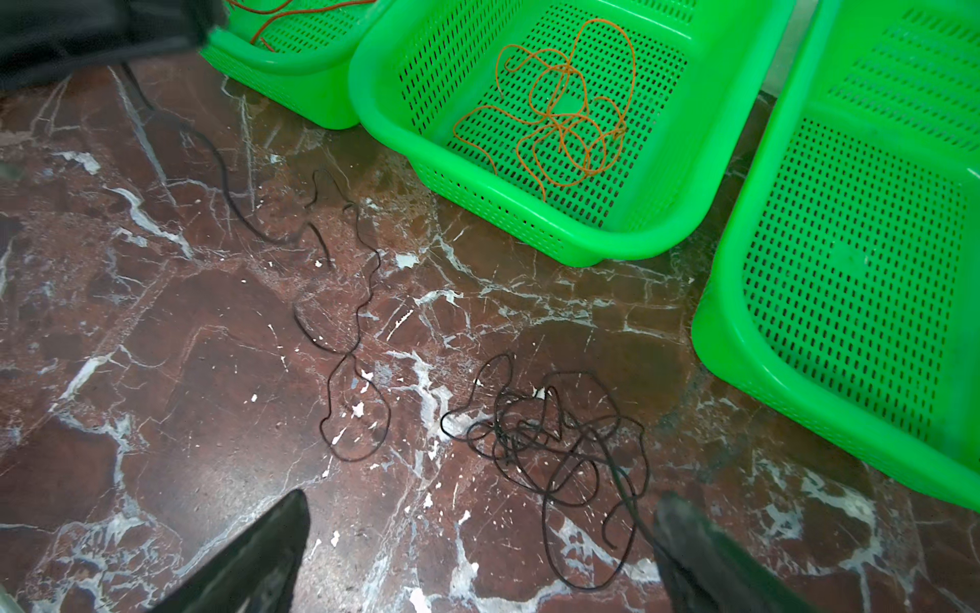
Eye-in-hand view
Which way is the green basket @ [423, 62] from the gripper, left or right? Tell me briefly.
Left, that's it.

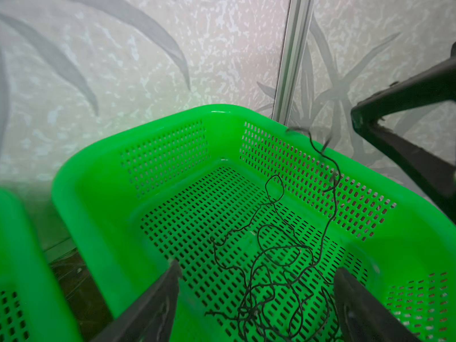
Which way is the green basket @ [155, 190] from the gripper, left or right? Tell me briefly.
Left, that's it.

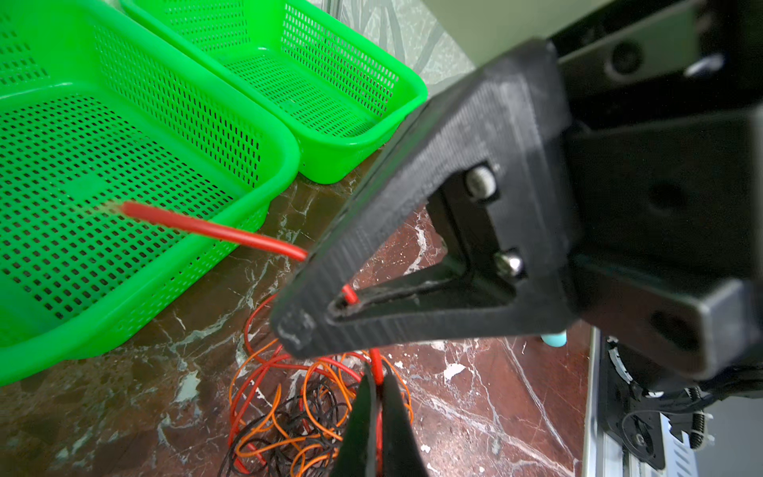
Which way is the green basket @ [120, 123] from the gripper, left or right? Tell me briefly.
Left, that's it.

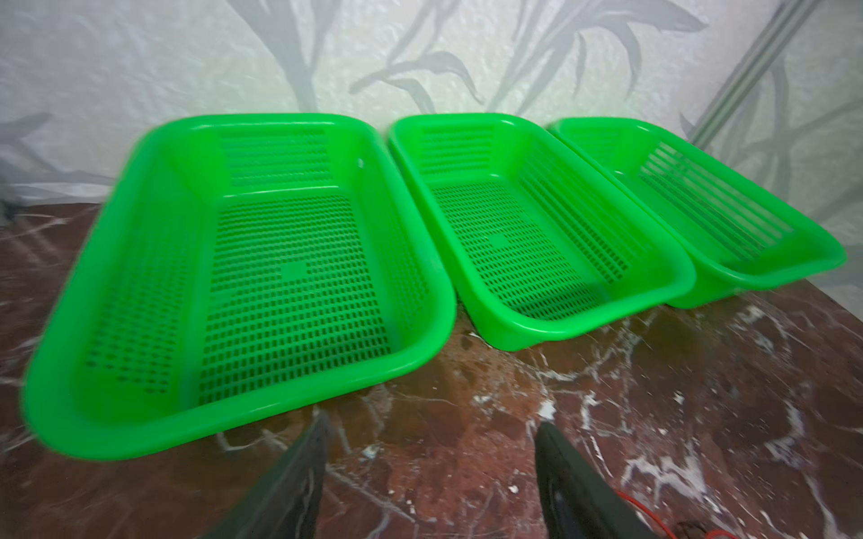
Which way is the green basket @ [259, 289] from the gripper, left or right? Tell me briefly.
Left, that's it.

